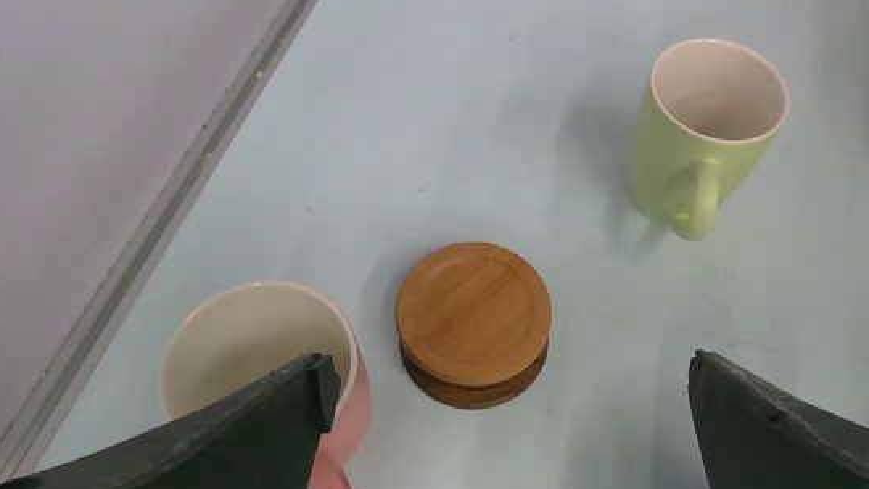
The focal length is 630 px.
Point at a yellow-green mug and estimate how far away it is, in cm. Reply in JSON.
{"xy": [713, 106], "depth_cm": 40.0}
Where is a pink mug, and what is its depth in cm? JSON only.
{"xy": [253, 328], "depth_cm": 29.8}
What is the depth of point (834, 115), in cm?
49.2
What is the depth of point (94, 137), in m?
0.40
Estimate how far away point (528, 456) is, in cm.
35.8
